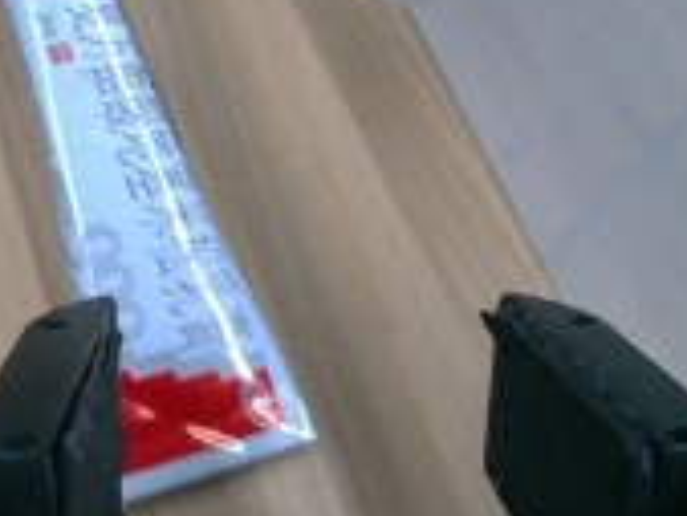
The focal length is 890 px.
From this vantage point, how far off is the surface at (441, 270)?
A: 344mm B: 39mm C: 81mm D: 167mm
D
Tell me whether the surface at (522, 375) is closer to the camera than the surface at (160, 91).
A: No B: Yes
B
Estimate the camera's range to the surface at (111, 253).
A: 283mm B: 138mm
B
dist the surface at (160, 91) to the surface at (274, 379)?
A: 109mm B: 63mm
B
